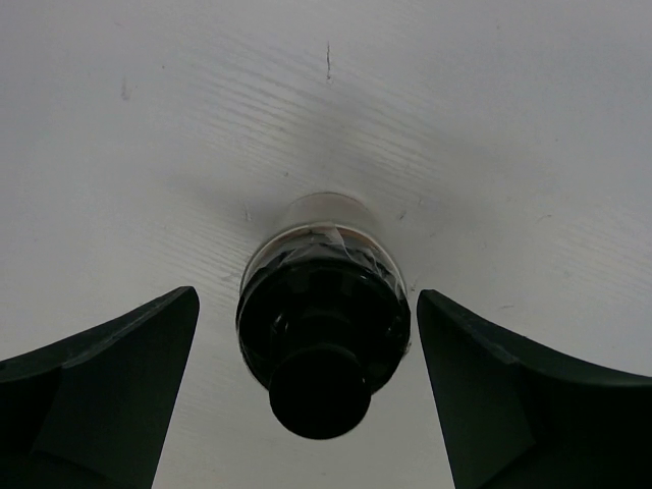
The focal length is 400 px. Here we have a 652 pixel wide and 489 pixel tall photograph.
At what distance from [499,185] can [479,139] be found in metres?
0.03

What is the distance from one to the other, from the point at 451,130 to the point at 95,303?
0.750 feet

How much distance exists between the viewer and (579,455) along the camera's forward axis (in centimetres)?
6.1

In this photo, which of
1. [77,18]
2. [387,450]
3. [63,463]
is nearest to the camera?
[63,463]

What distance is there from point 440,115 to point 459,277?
9.3cm

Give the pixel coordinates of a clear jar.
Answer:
(324,326)

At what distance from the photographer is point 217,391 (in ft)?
0.83

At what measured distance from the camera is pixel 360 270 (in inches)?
4.66

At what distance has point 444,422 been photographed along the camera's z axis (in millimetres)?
119

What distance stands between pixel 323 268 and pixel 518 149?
157 mm

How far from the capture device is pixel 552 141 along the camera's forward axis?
214mm

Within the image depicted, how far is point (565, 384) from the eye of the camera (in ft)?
0.20

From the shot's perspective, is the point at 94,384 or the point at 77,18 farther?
the point at 77,18

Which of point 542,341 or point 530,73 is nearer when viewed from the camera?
point 530,73

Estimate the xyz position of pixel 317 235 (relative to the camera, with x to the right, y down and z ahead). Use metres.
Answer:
(-0.002, -0.005, 0.136)

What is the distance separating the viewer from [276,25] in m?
0.20

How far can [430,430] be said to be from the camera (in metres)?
0.26

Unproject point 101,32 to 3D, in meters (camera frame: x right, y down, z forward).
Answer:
(-0.112, -0.111, 0.200)
